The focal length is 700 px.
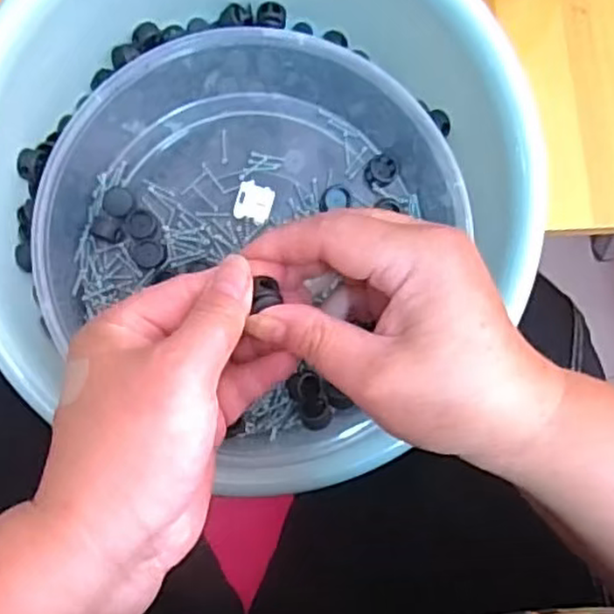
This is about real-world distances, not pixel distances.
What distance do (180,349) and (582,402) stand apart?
0.503ft

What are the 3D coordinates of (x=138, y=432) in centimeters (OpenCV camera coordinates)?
(-5.6, 4.2, 22.7)

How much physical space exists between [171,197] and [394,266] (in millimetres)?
192

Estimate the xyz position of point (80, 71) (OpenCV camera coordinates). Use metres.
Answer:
(-0.134, -0.138, 0.411)

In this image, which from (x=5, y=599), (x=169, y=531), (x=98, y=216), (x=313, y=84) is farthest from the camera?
(x=313, y=84)

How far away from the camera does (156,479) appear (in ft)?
0.747

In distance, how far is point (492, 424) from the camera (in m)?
0.258

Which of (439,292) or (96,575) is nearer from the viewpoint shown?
(96,575)

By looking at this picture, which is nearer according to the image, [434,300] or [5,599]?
[5,599]

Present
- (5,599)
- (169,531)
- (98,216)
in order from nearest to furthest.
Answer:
(5,599) → (169,531) → (98,216)

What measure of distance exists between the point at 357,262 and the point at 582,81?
0.351 meters

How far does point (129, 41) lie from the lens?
1.404 ft

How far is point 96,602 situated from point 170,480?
48 mm

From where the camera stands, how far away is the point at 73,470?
0.740 feet

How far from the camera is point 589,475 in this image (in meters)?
0.257

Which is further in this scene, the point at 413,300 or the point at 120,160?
the point at 120,160

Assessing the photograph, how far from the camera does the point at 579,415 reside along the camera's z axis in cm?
26.5

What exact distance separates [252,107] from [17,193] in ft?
0.504

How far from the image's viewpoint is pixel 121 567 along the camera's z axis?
0.227m

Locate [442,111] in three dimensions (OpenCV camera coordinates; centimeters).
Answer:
(8.0, -11.7, 43.3)

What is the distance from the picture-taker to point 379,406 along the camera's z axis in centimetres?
25.5

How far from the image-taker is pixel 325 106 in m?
0.444
